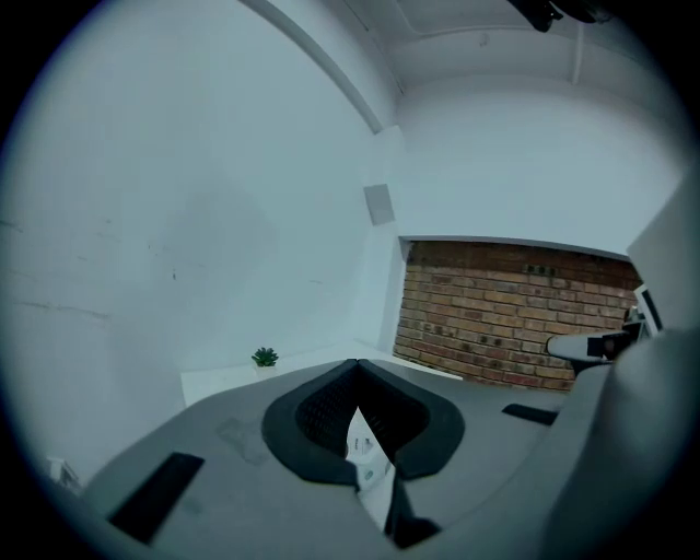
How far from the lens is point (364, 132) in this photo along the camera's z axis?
0.813 m

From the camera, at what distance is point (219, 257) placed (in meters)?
0.359

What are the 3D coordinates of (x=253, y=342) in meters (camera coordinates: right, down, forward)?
(-0.311, 0.196, 0.451)

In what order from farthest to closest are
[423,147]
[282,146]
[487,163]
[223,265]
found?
1. [423,147]
2. [487,163]
3. [282,146]
4. [223,265]

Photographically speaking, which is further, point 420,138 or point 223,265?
point 420,138

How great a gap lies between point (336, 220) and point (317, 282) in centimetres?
29.1

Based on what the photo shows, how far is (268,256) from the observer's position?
0.478 meters

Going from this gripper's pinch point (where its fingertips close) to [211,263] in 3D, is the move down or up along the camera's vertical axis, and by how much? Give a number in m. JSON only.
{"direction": "up", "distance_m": 0.097}

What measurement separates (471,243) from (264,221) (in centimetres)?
100.7

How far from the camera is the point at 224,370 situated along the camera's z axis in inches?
14.20

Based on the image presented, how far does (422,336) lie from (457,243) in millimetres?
578

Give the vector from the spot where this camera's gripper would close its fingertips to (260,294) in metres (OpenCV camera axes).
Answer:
(-0.291, -0.009, 0.357)

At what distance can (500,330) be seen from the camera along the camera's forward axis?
25.97 inches

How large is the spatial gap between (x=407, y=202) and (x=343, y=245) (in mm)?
479

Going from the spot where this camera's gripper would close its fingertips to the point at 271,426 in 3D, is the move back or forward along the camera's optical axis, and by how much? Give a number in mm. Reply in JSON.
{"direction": "back", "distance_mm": 68}

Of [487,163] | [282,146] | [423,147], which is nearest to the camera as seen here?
[282,146]

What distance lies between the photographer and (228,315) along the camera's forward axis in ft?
1.270

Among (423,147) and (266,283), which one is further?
(423,147)

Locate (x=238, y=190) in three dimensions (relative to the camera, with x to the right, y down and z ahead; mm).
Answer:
(-318, -250, 374)

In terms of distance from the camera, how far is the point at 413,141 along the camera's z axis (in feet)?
2.962

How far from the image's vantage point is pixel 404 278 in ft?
3.311

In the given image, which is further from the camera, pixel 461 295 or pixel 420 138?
pixel 420 138

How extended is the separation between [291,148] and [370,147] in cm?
63.3

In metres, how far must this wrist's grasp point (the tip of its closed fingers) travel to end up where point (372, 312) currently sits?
0.774

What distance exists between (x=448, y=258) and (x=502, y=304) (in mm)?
385

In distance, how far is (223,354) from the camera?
0.373 metres

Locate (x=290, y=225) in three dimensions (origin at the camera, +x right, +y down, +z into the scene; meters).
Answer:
(-0.214, -0.186, 0.529)
